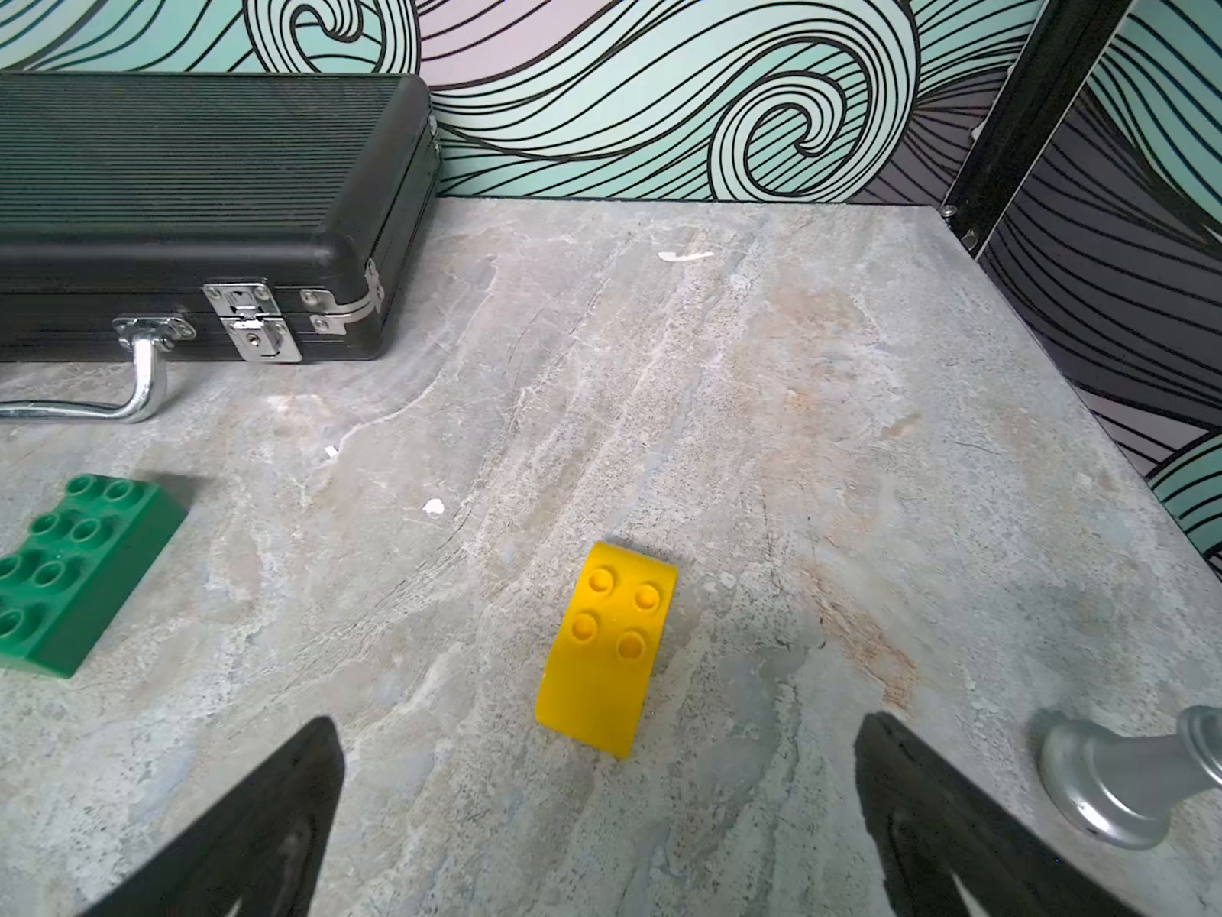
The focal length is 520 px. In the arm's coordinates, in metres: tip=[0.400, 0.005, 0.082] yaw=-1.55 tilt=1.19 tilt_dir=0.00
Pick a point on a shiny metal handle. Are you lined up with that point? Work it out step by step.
Shiny metal handle: at (150, 335)
Where the gripper would land if it went straight down: (581, 821)
Offset right in the image ≈ -0.202 m
Offset up in the image ≈ 0.168 m
Image right, in the arm's axes = (cos(yaw), sin(yaw)) = (cos(-1.55), sin(-1.55)) = (0.021, -1.000)
Image up, in the arm's axes = (-sin(yaw), cos(yaw)) = (1.000, 0.021)
Move = offset right × image right + offset up × image up = -0.202 × (0.021, -1.000) + 0.168 × (1.000, 0.021) = (0.164, 0.206) m
Target = tip + move = (0.400, 0.005) + (0.164, 0.206) = (0.564, 0.211) m
Distance to move = √(0.164² + 0.206²) = 0.263 m
Lined up (within 0.02 m)? 0.263 ≥ 0.02, so no
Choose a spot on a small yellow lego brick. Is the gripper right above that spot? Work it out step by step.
Small yellow lego brick: at (603, 654)
Where the gripper would land if it went straight down: (581, 821)
Offset right in the image ≈ 0.006 m
Offset up in the image ≈ 0.040 m
Image right, in the arm's axes = (cos(yaw), sin(yaw)) = (cos(-1.55), sin(-1.55)) = (0.021, -1.000)
Image up, in the arm's axes = (-sin(yaw), cos(yaw)) = (1.000, 0.021)
Move = offset right × image right + offset up × image up = 0.006 × (0.021, -1.000) + 0.040 × (1.000, 0.021) = (0.040, -0.005) m
Target = tip + move = (0.400, 0.005) + (0.040, -0.005) = (0.440, 0.000) m
Distance to move = √(0.040² + (-0.005)²) = 0.040 m
Lined up (within 0.02 m)? 0.040 ≥ 0.02, so no
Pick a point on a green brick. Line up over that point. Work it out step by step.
Green brick: at (38, 616)
Where the gripper would land if it went straight down: (581, 821)
Offset right in the image ≈ -0.181 m
Offset up in the image ≈ 0.050 m
Image right, in the arm's axes = (cos(yaw), sin(yaw)) = (cos(-1.55), sin(-1.55)) = (0.021, -1.000)
Image up, in the arm's axes = (-sin(yaw), cos(yaw)) = (1.000, 0.021)
Move = offset right × image right + offset up × image up = -0.181 × (0.021, -1.000) + 0.050 × (1.000, 0.021) = (0.046, 0.182) m
Target = tip + move = (0.400, 0.005) + (0.046, 0.182) = (0.446, 0.187) m
Distance to move = √(0.046² + 0.182²) = 0.188 m
Lined up already (within 0.02 m)? 0.188 ≥ 0.02, so no
